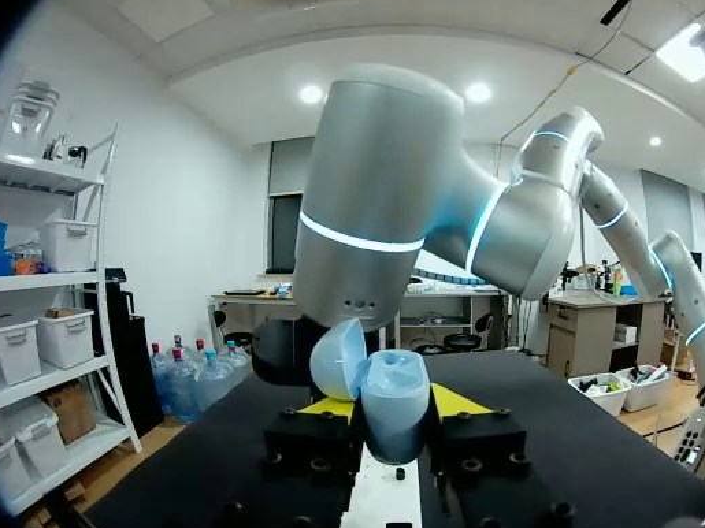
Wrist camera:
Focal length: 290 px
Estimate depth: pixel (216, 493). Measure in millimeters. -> 216
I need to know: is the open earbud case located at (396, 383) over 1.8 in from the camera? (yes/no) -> yes
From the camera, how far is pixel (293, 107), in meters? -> 2.40
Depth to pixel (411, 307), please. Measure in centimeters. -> 280
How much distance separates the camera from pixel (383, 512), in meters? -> 0.20
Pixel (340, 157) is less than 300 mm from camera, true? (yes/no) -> yes
